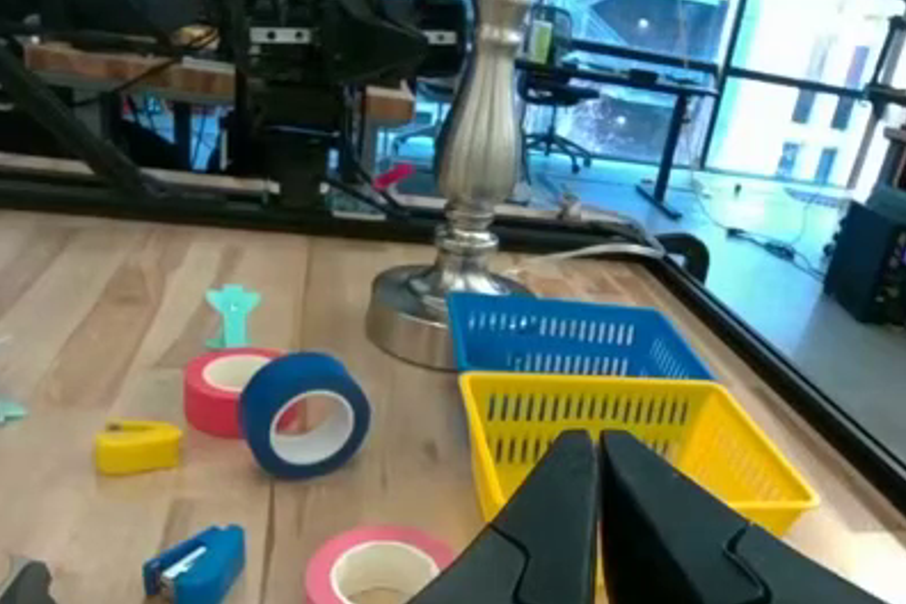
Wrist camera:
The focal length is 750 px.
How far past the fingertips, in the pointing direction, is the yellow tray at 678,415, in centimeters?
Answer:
29.1 centimeters
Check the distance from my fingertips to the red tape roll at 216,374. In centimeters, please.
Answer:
36.6 centimeters
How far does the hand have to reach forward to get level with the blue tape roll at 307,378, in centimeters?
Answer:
23.4 centimeters
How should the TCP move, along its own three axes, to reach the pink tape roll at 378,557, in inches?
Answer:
3.1 inches left; 5.3 inches down; 6.4 inches forward
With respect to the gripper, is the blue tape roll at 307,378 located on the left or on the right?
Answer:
left
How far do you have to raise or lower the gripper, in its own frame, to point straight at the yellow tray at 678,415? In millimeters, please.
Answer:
131 millimeters down
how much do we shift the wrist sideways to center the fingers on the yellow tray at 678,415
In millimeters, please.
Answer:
67 millimeters right
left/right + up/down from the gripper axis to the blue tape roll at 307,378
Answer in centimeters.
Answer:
12.3 centimeters left; 8.5 centimeters down
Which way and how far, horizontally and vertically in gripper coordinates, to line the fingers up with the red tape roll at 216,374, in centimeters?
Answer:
19.4 centimeters left; 10.6 centimeters down
